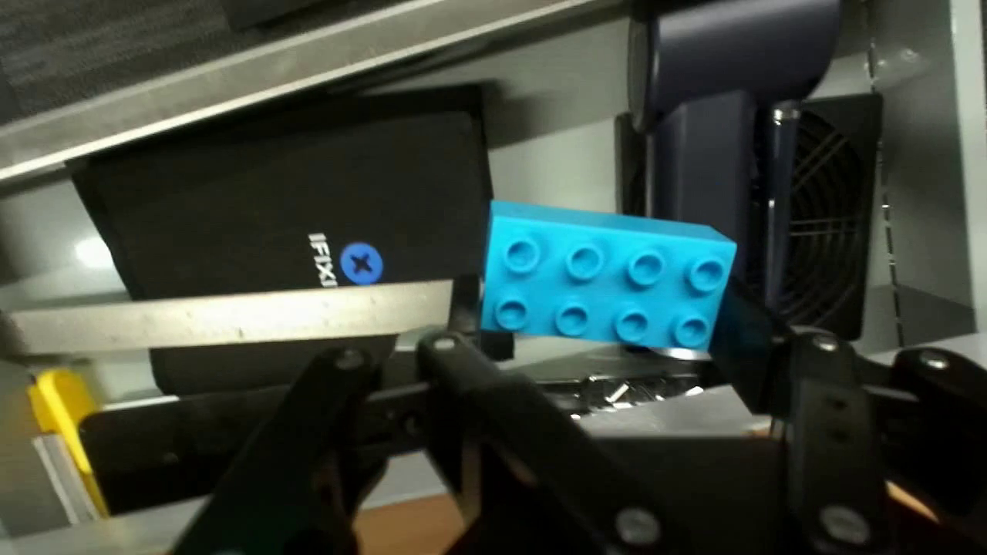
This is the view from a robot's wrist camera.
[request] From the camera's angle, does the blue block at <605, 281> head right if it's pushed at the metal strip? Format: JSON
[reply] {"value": "no"}
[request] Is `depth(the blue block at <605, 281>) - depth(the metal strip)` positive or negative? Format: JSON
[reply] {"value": "negative"}
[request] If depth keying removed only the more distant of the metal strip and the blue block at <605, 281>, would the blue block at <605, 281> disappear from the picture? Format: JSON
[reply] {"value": "no"}
